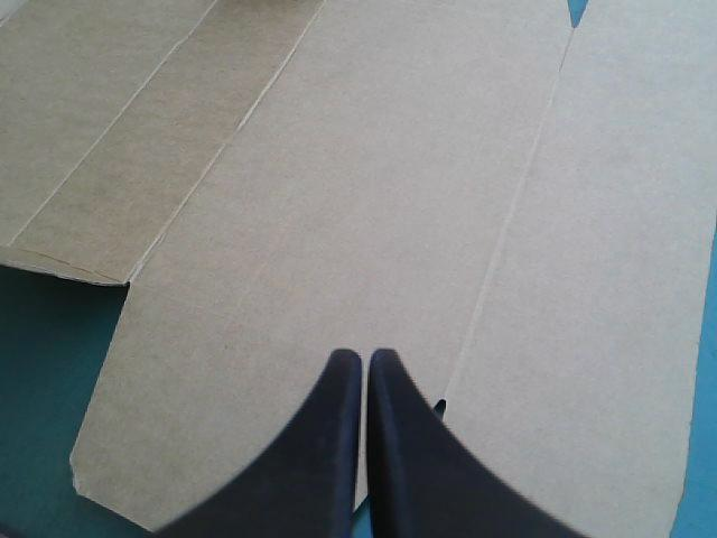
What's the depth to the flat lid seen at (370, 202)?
It's about 12.8 in away.
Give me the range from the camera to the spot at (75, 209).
Roughly 13.7 in.
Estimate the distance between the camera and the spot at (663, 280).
10.9 in or so.
